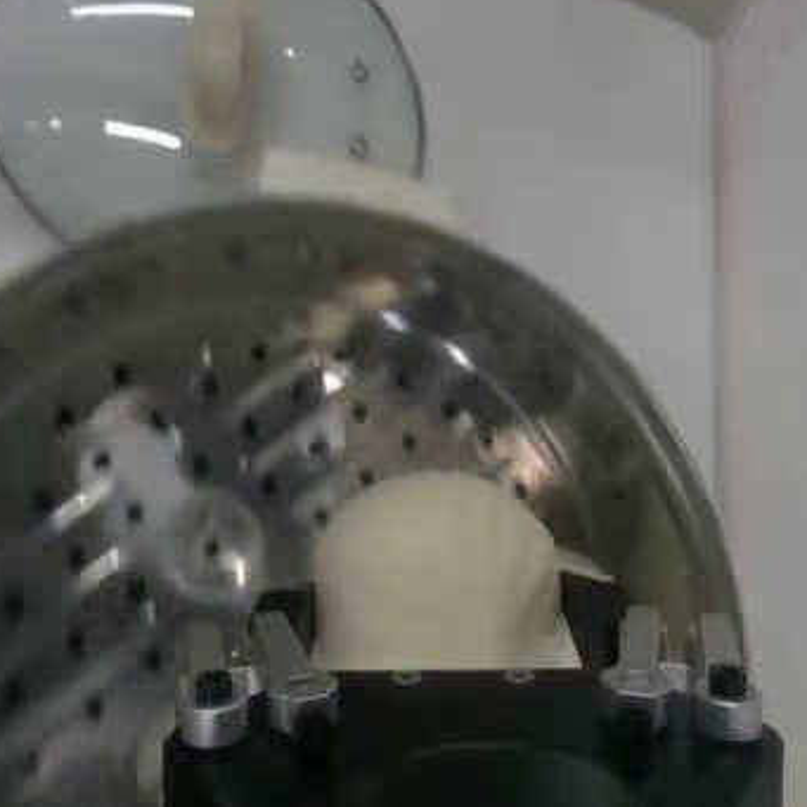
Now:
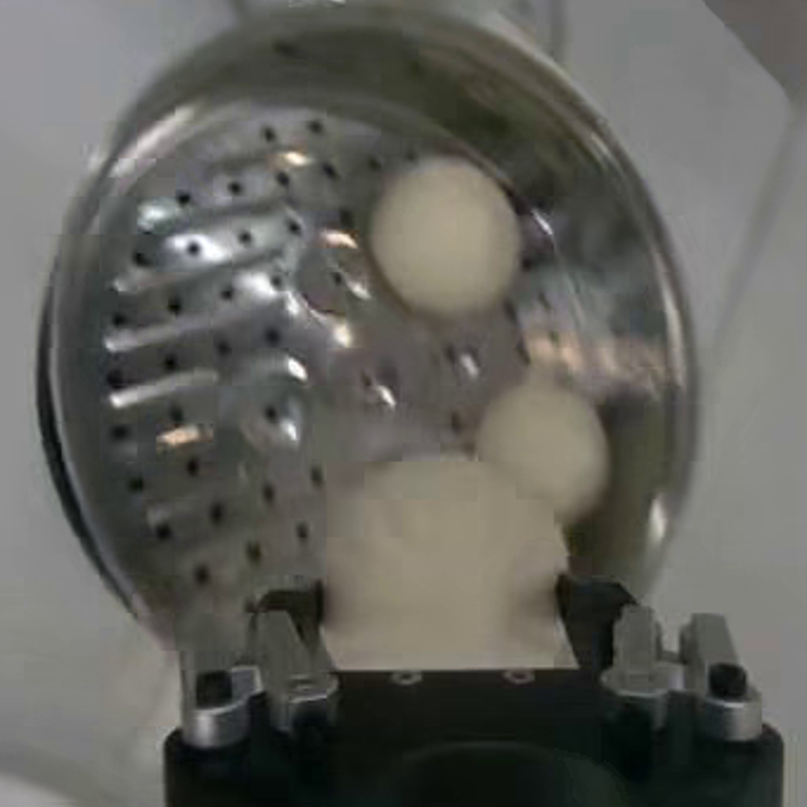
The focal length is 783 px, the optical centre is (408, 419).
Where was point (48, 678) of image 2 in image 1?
out of view
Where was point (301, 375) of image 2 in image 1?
hidden
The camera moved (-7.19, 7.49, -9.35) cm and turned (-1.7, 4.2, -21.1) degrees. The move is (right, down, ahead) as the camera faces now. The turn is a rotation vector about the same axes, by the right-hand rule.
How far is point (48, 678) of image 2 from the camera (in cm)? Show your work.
Match in image 1: out of view, so can't triangulate
Depth ≈ 44.3 cm
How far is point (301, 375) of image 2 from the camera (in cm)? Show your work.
Match in image 1: hidden, so can't triangulate
Depth ≈ 37.4 cm
